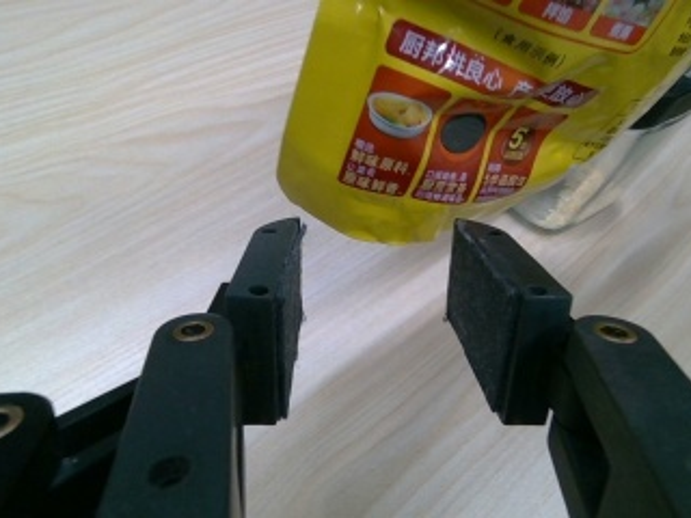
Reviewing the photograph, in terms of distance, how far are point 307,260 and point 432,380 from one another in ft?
0.234

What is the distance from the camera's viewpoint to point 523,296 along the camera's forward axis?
0.243 ft

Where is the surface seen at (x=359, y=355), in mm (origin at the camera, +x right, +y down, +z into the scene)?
(5, 37, 179)

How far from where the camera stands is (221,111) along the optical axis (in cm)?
25.0

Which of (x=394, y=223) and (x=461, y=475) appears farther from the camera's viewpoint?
(x=461, y=475)

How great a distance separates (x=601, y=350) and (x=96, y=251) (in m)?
0.183

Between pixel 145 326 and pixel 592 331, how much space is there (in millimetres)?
151

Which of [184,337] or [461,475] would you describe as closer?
[184,337]

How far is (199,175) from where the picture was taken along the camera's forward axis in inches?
8.66

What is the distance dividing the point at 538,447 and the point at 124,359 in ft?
0.497

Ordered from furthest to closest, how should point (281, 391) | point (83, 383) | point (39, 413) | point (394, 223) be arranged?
point (83, 383)
point (394, 223)
point (281, 391)
point (39, 413)

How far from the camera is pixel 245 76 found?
0.272 metres

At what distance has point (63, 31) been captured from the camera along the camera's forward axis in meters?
0.271

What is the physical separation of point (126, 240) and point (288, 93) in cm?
12.9

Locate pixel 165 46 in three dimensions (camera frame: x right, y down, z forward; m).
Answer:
(-0.107, -0.126, 0.277)

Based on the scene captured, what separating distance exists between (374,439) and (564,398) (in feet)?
0.337

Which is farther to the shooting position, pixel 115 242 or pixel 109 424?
pixel 115 242

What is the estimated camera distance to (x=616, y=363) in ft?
0.205

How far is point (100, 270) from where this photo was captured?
0.182m

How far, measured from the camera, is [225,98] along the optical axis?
0.257 meters

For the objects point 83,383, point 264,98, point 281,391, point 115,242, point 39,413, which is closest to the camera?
point 39,413

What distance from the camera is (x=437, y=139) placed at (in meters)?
0.116

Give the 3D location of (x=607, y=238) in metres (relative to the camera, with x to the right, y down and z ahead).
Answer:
(0.135, -0.011, 0.240)
